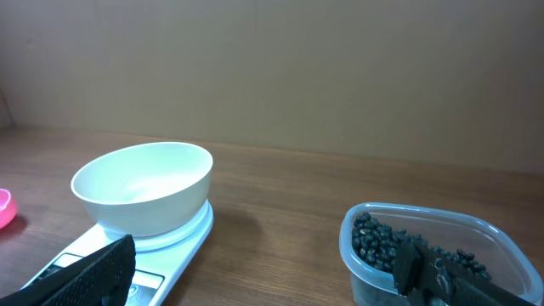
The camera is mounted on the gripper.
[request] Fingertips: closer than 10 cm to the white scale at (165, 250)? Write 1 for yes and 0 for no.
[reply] 0
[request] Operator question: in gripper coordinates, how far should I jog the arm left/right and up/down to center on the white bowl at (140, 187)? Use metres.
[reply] 0.191 m left, 0.143 m down.
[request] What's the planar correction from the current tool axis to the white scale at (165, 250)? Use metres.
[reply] 0.124 m left, 0.168 m down.
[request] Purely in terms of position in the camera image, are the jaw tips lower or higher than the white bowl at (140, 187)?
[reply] Lower.
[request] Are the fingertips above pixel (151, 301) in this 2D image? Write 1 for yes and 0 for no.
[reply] 1.
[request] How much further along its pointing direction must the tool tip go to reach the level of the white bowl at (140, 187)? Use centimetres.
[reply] 27.2 cm.
